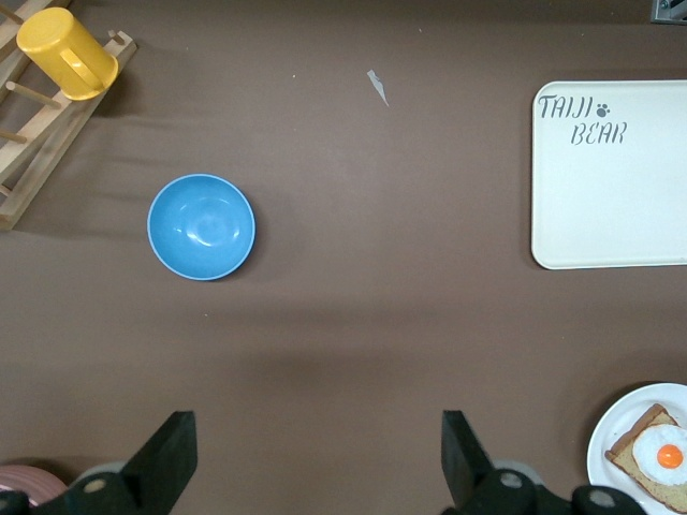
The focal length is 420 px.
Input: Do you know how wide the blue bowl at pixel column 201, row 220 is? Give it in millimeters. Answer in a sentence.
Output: The blue bowl at pixel column 201, row 220 measures 135 millimeters across.
